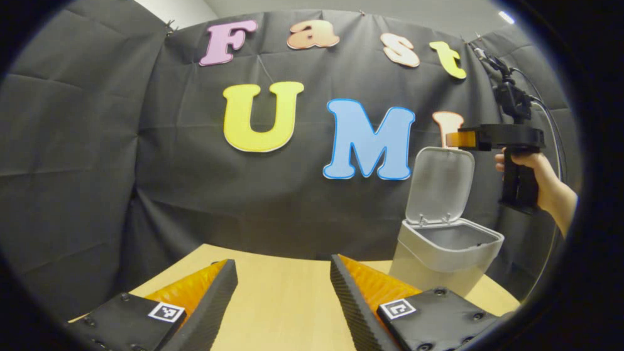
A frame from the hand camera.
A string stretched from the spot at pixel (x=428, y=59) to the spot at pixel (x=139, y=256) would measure 76.1 in.
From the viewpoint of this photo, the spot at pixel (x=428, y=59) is 28.2 in away.
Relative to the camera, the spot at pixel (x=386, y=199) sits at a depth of 29.3 in.
